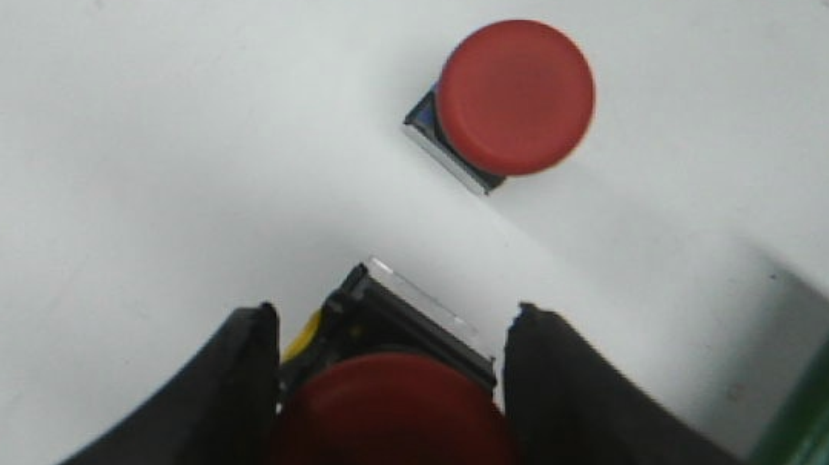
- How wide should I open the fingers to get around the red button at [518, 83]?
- Looks like 3.8cm.
